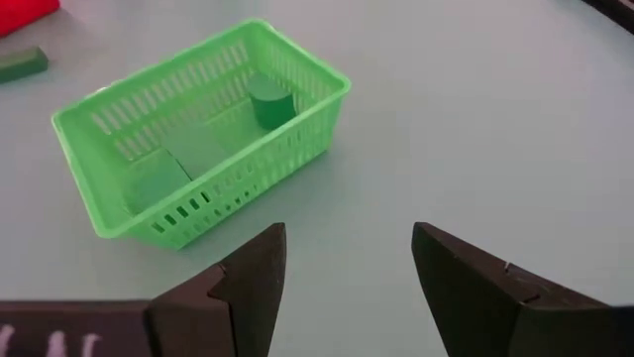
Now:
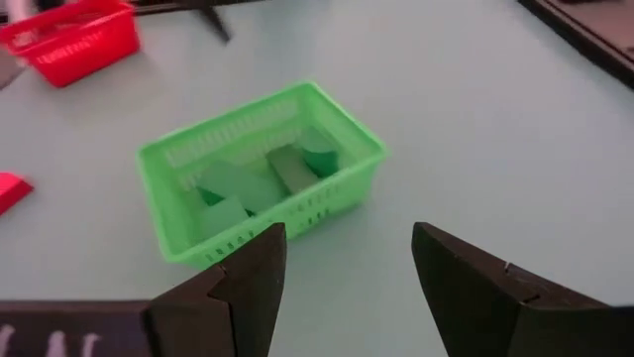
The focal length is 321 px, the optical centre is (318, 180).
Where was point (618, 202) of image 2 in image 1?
[590, 124]
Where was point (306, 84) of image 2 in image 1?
[253, 23]
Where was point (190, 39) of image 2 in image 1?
out of view
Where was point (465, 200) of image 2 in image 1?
[436, 138]
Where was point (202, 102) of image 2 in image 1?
[140, 61]
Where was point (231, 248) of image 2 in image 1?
[177, 215]
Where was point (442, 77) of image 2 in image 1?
[404, 11]
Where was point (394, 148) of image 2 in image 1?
[358, 90]
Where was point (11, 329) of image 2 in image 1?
on the gripper
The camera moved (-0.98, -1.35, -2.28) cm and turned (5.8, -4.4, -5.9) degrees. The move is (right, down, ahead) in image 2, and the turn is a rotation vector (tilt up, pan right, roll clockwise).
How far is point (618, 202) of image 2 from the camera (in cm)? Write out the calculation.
Match in image 1: (590, 124)
Lens distortion: small
Without the rotation = (590, 124) rotated by (-5.8, 4.4, 5.9) degrees = (636, 185)
Disparity in x = 636 - 618 = 18 px
Pixels from centre = 636 - 318 = 318 px
Depth = (focal length * move right - pixels from centre * move ahead) / disparity = (321 * (-0.98) - 318 * (-2.28)) / 18 = (-314.58 - (-725.04)) / 18 = 410.46 / 18 = 22.8 cm
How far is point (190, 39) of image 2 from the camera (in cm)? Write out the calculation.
Match in image 1: out of view, so can't triangulate
Depth by eye ~ 46.2 cm
